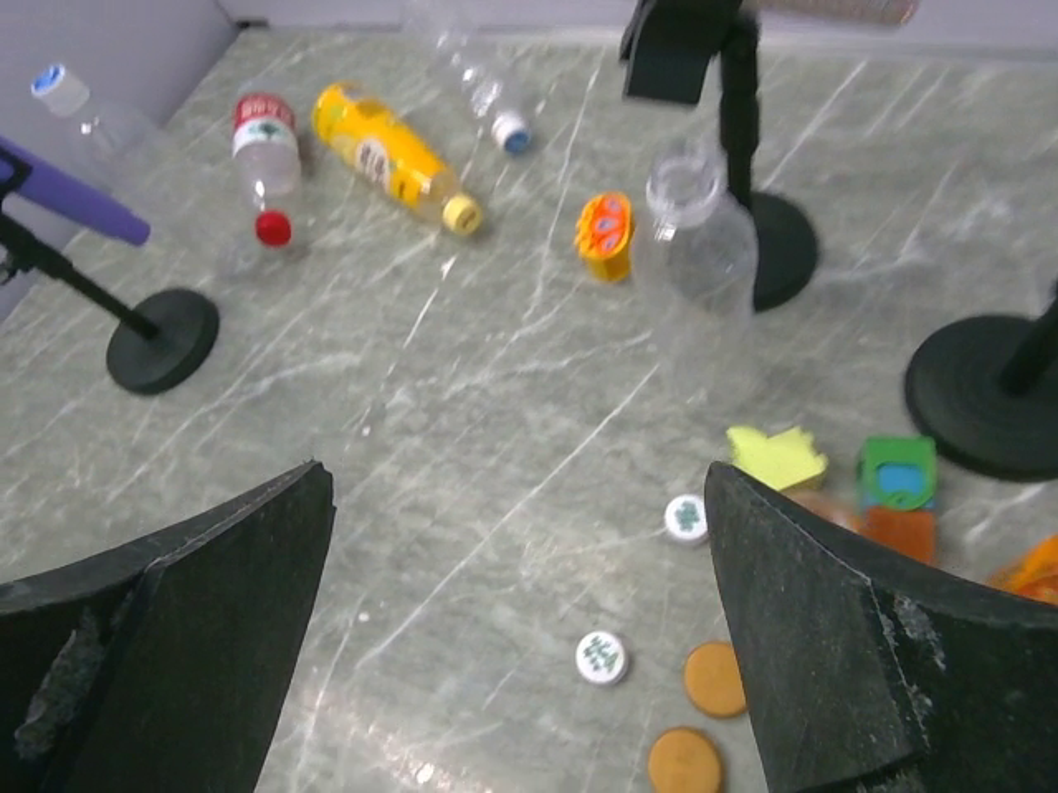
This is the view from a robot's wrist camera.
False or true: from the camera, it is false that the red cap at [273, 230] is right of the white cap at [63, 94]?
False.
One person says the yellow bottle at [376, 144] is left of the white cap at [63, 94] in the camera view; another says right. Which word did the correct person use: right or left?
Right.
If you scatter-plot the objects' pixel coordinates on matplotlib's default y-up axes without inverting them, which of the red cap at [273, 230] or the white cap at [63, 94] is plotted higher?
The red cap.
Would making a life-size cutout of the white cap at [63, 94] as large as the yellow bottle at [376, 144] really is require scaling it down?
No.
